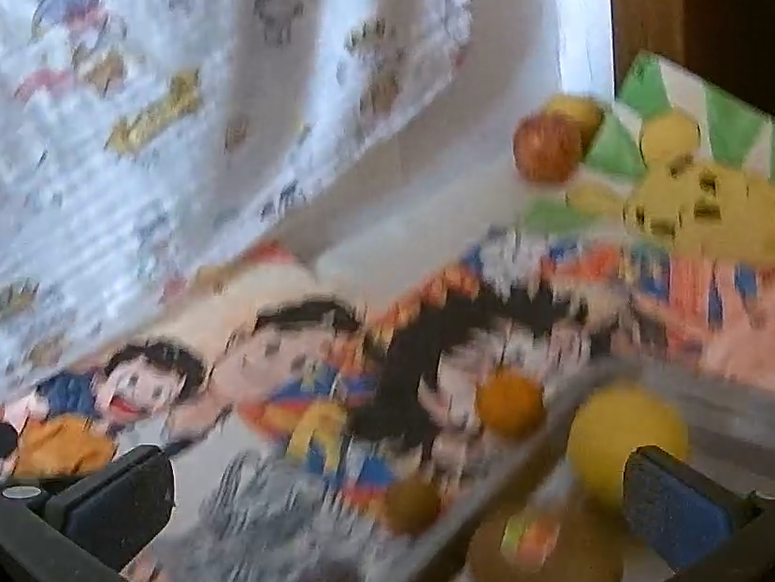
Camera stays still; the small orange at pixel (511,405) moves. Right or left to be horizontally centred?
Left
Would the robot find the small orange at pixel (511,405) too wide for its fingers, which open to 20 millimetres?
Yes
